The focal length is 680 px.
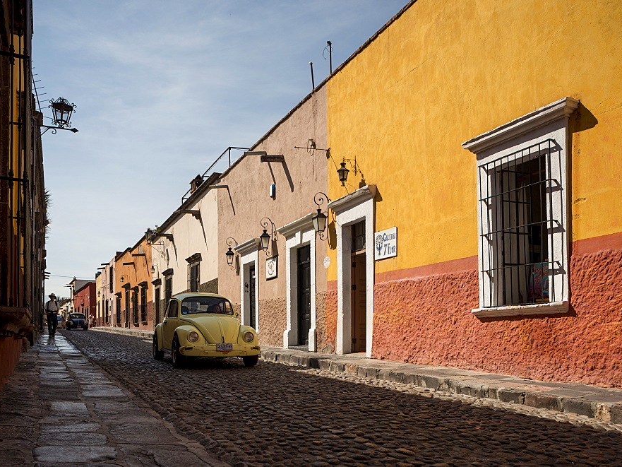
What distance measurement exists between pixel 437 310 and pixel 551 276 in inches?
97.3

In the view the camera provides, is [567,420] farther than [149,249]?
No

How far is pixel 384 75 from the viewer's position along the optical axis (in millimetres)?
12271

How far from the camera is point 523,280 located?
9045mm

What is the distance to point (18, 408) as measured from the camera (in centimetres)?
618

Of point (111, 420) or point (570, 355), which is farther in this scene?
point (570, 355)

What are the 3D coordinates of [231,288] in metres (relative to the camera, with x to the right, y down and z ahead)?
(-2.56, 1.79, 22.21)

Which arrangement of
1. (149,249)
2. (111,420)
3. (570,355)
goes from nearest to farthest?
(111,420), (570,355), (149,249)

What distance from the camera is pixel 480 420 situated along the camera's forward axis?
5.97m

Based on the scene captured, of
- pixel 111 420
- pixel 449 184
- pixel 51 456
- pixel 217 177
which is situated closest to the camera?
pixel 51 456

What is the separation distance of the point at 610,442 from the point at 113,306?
5428cm

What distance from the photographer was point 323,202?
14724 millimetres

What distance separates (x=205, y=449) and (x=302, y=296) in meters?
11.8

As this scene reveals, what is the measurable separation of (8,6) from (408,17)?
20.8ft

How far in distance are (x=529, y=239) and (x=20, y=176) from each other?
678 centimetres

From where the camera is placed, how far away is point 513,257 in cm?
906

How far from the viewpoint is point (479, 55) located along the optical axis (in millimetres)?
9606

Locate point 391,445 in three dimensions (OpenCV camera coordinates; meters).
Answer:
(0.57, 1.51, 4.86)

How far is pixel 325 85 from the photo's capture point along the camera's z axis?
15036mm

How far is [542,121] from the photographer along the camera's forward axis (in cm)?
824

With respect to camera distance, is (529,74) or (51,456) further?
(529,74)

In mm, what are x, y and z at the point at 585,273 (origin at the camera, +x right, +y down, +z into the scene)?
(3091, 445, 7650)

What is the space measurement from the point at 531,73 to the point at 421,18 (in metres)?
3.04
